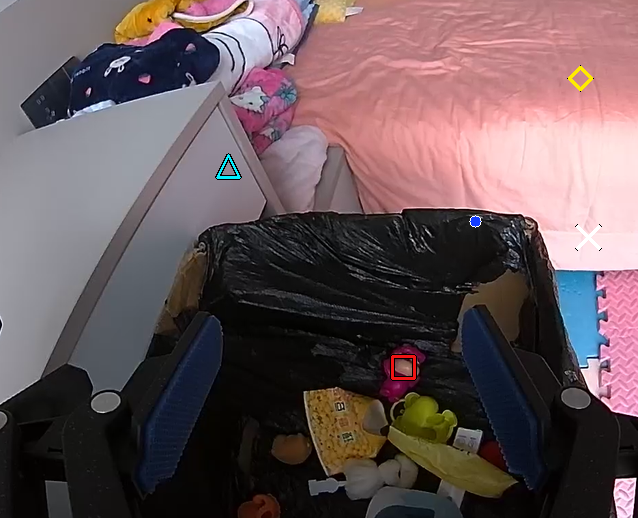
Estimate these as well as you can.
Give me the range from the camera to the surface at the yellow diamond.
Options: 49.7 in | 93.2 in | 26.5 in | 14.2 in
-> 26.5 in
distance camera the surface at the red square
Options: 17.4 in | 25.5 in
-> 17.4 in
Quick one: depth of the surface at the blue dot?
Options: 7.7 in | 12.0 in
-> 12.0 in
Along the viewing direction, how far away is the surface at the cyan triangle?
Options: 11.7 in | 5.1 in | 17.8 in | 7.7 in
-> 17.8 in
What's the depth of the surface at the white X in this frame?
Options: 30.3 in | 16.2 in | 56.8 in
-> 30.3 in
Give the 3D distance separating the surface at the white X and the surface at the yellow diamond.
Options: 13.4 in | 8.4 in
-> 13.4 in
